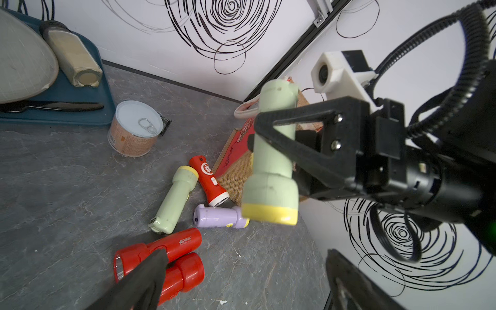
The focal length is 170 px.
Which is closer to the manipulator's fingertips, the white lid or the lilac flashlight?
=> That's the lilac flashlight.
